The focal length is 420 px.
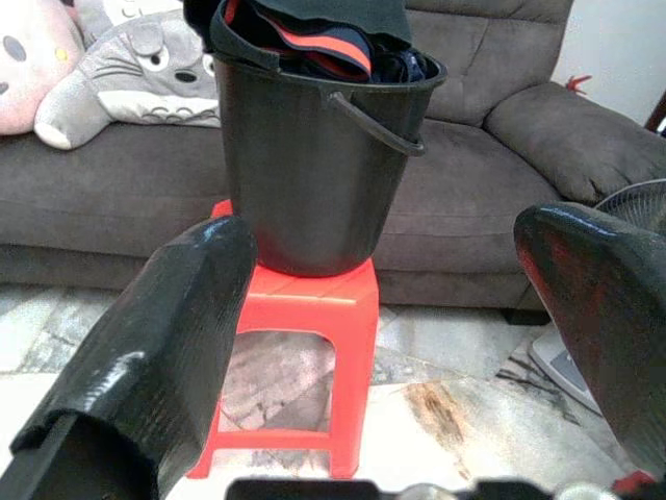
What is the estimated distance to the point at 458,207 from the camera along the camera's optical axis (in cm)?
91.4

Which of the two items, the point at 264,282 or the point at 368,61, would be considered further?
the point at 264,282

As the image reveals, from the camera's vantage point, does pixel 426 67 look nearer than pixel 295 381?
Yes

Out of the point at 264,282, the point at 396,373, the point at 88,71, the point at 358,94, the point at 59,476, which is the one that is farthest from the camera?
the point at 396,373

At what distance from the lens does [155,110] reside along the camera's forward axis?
0.892 metres

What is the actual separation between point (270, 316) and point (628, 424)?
547mm

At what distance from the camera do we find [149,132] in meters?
0.900

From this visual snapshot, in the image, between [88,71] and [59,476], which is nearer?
[59,476]

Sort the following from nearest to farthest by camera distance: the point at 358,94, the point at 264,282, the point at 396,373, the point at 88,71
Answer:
the point at 358,94 < the point at 264,282 < the point at 88,71 < the point at 396,373

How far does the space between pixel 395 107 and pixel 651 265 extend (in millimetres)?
401

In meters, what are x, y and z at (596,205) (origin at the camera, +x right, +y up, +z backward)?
(0.579, 0.083, -0.928)

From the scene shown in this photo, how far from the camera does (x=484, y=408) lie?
99.4cm

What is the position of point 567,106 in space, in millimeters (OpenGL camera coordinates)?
(619, 362, -1116)

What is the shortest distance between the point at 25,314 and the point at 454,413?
106.2 centimetres

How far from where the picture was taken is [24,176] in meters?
0.814

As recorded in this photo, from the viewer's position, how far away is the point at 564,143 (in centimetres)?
100.5

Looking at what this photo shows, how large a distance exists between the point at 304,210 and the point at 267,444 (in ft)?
1.508

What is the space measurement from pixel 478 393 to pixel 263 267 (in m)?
0.693

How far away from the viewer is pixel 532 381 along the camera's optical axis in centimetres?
107.7

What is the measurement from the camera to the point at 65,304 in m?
1.075

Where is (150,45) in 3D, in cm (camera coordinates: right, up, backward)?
(-36.8, 39.8, -84.8)

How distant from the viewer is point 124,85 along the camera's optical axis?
0.852 metres

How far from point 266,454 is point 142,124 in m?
0.737
